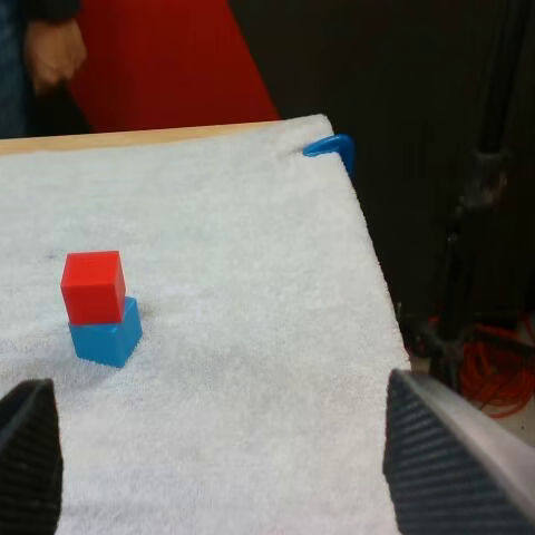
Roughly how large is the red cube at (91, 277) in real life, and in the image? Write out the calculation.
True span ≈ 5.3 cm
Edge pixels: (90, 252), (95, 323)
Span in pixels = √((95 - 90)² + (323 - 252)²) = 71 px
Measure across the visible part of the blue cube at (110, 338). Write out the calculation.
True span ≈ 5.3 cm
Edge pixels: (77, 355), (139, 324)
Span in pixels = √((139 - 77)² + (355 - 324)²) = 69 px
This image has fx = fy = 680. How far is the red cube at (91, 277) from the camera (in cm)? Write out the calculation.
Depth = focal length × true span / span in pixels = 680 × 5.3 / 71 = 50.8 cm
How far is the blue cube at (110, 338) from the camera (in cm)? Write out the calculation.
Depth = focal length × true span / span in pixels = 680 × 5.3 / 69 = 52.2 cm
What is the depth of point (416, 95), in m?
1.01
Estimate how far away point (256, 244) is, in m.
0.62
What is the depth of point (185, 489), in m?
0.44
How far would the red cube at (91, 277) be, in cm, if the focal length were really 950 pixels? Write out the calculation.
Depth = focal length × true span / span in pixels = 950 × 5.3 / 71 = 70.9 cm
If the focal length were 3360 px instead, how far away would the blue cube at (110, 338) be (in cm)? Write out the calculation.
Depth = focal length × true span / span in pixels = 3360 × 5.3 / 69 = 258.1 cm
